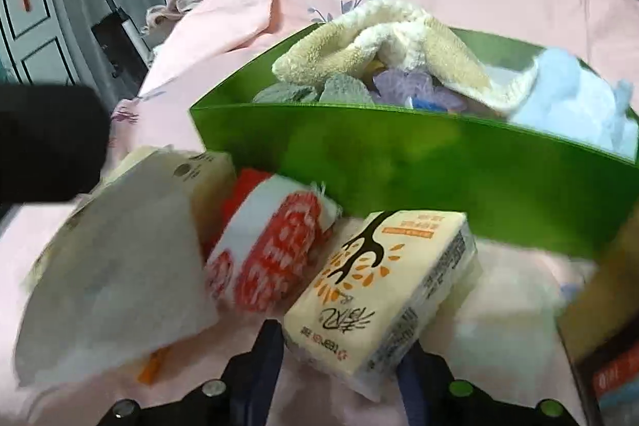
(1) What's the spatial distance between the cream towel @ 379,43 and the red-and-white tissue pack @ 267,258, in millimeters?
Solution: Close to 155 mm.
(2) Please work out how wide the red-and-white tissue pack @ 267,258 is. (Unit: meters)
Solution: The red-and-white tissue pack @ 267,258: about 0.041 m.
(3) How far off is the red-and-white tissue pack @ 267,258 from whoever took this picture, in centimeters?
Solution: That's 12.7 cm.
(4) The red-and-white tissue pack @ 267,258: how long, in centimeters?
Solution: It measures roughly 6.5 cm.
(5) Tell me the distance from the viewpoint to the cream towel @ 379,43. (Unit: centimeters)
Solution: 17.1 cm.
